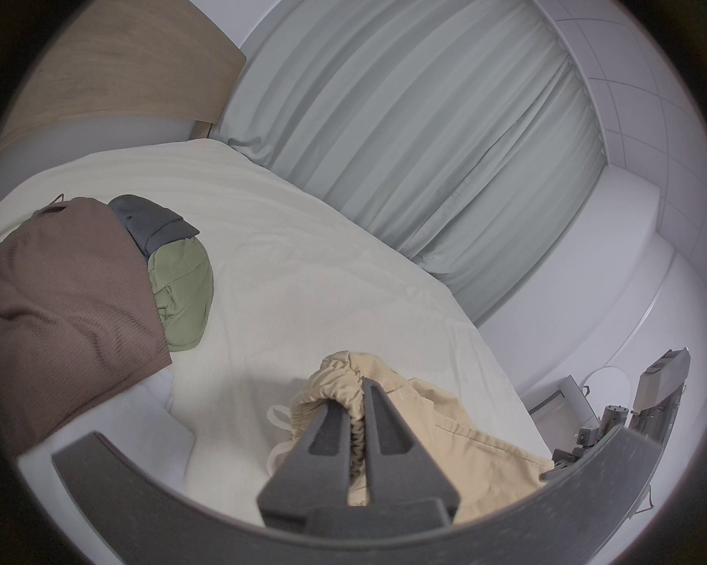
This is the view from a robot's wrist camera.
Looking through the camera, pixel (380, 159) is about 0.946 m away.
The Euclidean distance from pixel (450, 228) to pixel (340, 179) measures 0.842 m.
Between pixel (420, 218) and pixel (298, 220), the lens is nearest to pixel (298, 220).
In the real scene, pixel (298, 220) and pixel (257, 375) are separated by 0.519 m, point to point.
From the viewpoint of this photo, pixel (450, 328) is 0.750 m away.
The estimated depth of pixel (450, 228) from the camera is 1.268 m.
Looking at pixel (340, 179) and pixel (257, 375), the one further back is pixel (340, 179).
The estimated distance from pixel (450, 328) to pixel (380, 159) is 0.941 m.
